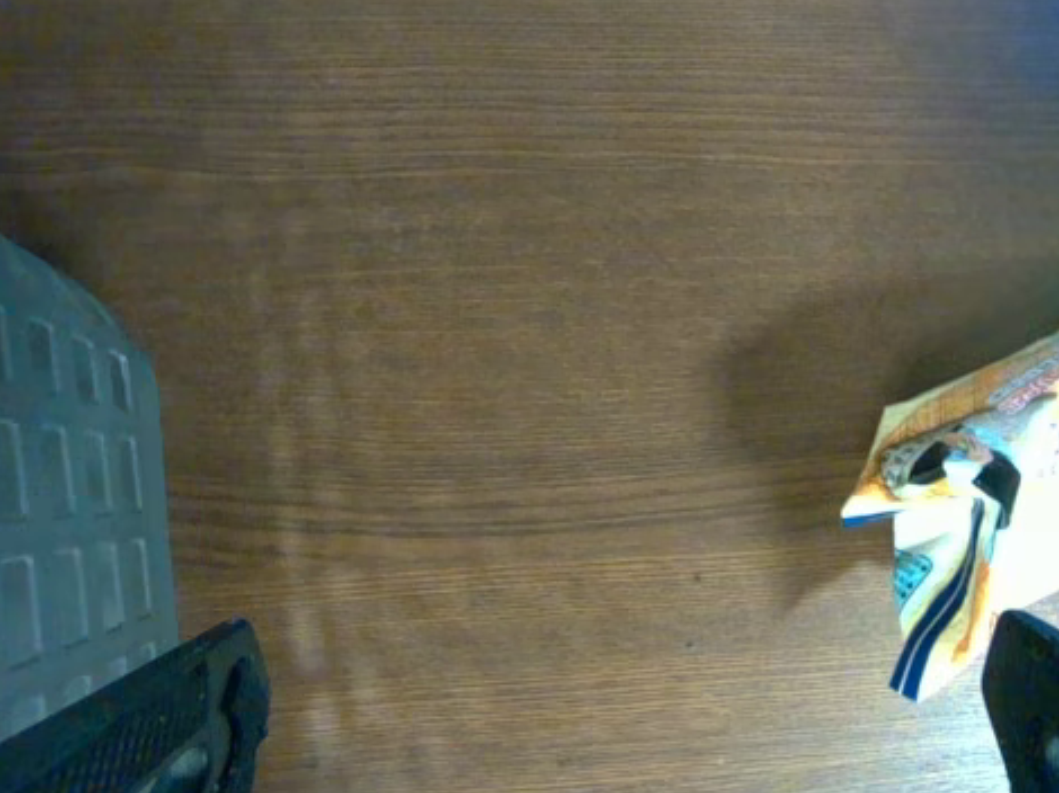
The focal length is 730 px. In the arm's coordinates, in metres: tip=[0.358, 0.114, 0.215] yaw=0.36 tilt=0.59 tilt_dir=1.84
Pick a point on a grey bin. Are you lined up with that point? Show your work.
Grey bin: pixel (39, 568)
Going straight down, the gripper lands at: (594, 544)
Gap right in the image ≈ -0.165 m
Gap up in the image ≈ -0.002 m
Image right, in the arm's axes = (cos(yaw), sin(yaw)) = (cos(0.36), sin(0.36)) = (0.936, 0.352)
Image up, in the arm's axes = (-sin(yaw), cos(yaw)) = (-0.352, 0.936)
Move = gap right * image right + gap up * image up = -0.165 * (0.936, 0.352) + (-0.002) * (-0.352, 0.936) = (-0.154, -0.060) m
New position = tip + move = (0.358, 0.114) + (-0.154, -0.060) = (0.204, 0.054) m
Distance to move = sqrt((-0.154)^2 + (-0.060)^2) = 0.165 m
Lined up (within 0.02 m)? 0.165 >= 0.02, so no
